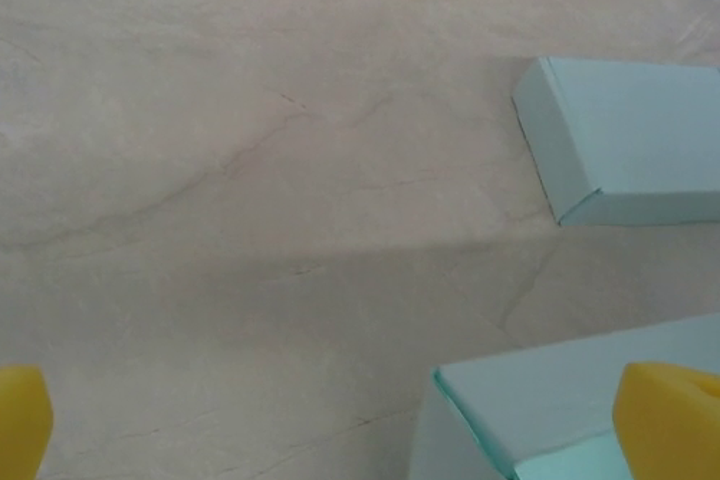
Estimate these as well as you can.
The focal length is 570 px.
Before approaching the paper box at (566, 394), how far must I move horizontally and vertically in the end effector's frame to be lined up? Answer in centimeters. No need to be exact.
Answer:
7 cm to the right / 6 cm down
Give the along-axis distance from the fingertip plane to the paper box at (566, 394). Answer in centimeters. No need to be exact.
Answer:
6 cm
